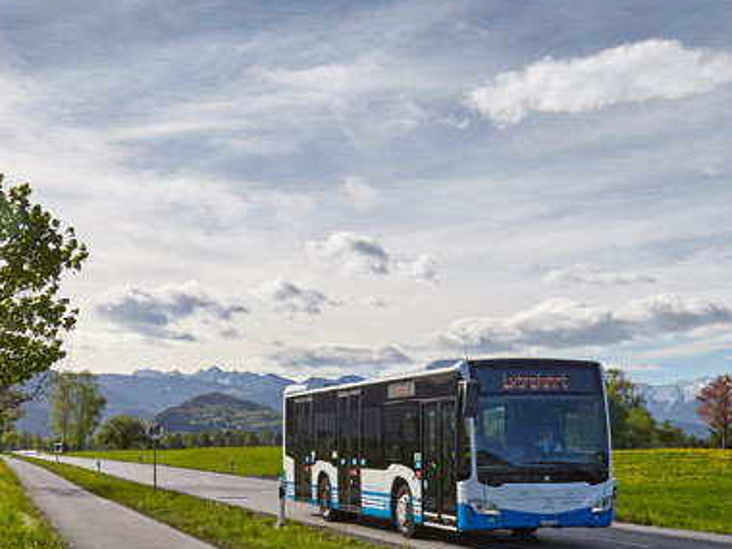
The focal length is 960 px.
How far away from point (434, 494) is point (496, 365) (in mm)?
2785

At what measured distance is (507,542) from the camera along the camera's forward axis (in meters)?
18.8

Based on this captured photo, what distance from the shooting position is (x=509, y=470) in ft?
58.0

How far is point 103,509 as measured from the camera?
2791cm

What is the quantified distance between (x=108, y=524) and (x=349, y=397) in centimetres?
684

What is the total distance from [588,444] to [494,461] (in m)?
1.88

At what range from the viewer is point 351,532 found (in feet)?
66.3

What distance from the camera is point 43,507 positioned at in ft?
91.8

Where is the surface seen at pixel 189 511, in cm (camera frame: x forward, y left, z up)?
(2599, 502, -671)

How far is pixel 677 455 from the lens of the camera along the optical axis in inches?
2578

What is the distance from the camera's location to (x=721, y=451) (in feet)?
240

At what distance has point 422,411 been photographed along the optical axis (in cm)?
1923

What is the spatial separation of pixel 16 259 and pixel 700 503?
19852mm

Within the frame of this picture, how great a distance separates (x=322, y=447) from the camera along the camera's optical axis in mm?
24612

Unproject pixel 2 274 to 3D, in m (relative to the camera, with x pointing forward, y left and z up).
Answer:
(22.09, 8.76, -0.01)

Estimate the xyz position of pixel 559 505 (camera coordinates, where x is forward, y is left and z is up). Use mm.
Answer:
(17740, -3415, -4271)
